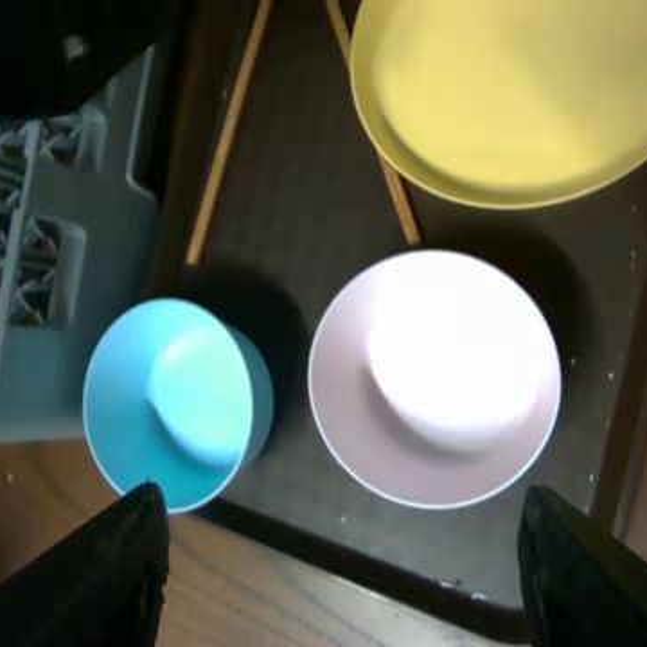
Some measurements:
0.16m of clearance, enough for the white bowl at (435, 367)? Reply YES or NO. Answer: YES.
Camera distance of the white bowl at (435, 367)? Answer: Roughly 0.310m.
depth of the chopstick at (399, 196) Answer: Estimated at 0.332m.
